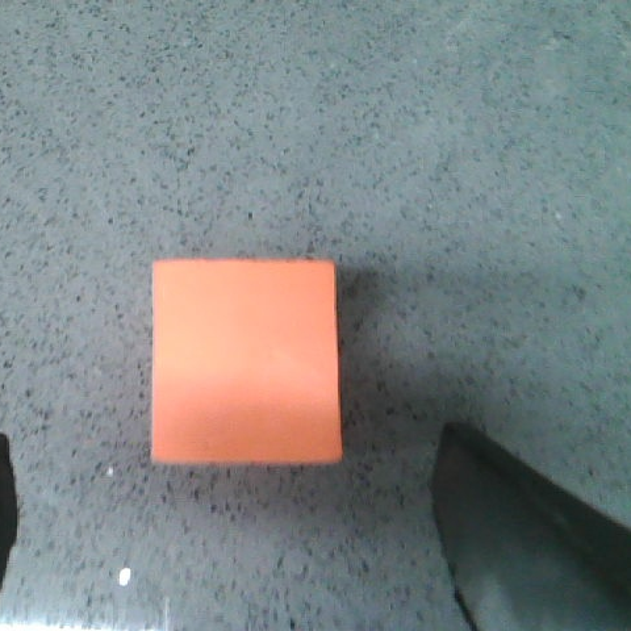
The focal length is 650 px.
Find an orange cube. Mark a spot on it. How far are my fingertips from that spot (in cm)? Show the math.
Where the fingertips would meet: at (239, 477), depth ≈ 11.7 cm
Orange cube: at (246, 338), depth ≈ 20.6 cm
Ahead = object depth - fingertip depth = 20.6 - 11.7 = 8.9 cm
Right of the fingertips ≈ 0.4 cm
Down from the fingertips ≈ -2.0 cm
Straight-line distance = √(ahead² + right² + down²) = √(8.9² + 0.4² + (-2.0)²) = 9.1 cm
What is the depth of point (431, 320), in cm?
27.4
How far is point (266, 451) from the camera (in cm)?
19.7
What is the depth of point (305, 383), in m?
0.203
